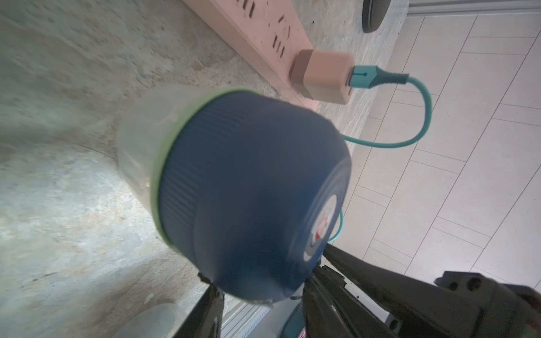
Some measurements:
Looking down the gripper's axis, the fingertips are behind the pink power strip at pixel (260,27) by 0.09 m.
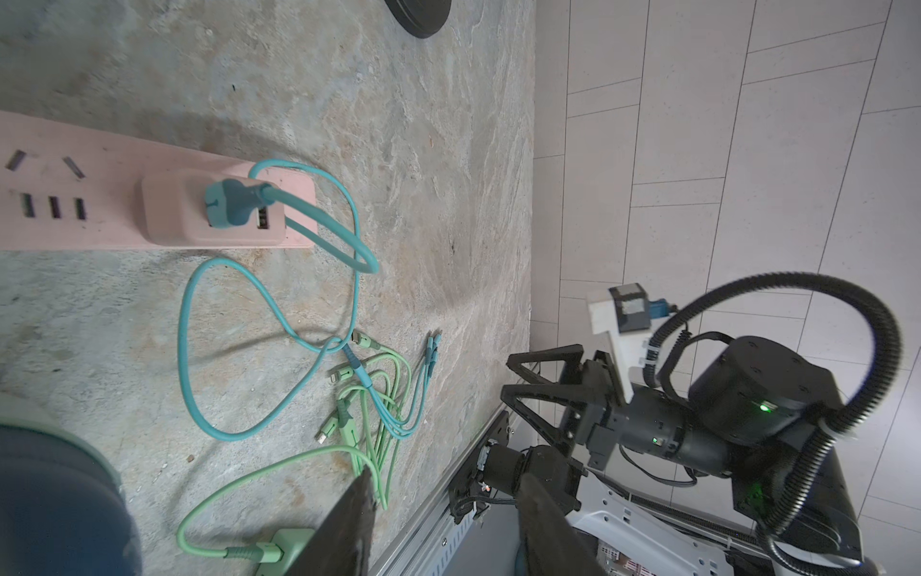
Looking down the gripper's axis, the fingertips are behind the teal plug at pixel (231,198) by 0.04 m.
